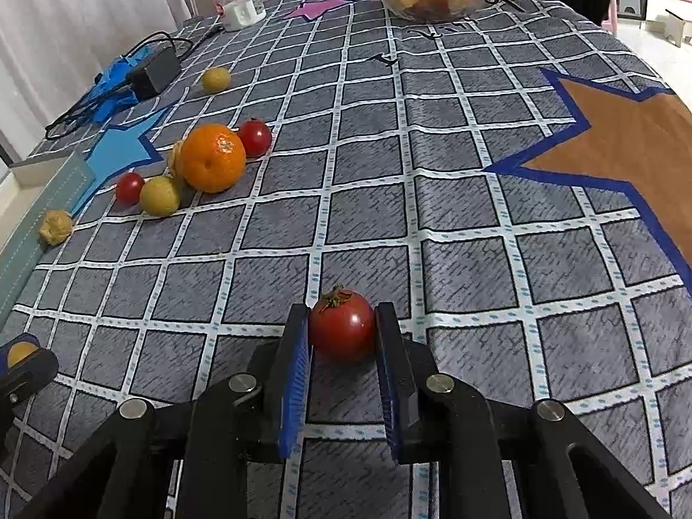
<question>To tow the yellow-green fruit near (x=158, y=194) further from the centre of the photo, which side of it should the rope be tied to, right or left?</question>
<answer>Left</answer>
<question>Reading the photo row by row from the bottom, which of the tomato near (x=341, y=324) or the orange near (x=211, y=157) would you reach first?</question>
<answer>The tomato</answer>
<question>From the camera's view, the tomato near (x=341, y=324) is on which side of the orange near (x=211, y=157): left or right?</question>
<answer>Right</answer>
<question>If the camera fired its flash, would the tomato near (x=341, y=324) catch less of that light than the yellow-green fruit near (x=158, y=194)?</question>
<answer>No</answer>
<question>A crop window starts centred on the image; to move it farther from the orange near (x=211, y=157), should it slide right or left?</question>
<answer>Right</answer>
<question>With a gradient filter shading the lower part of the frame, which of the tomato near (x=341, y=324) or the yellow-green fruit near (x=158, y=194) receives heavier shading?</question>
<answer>The tomato</answer>
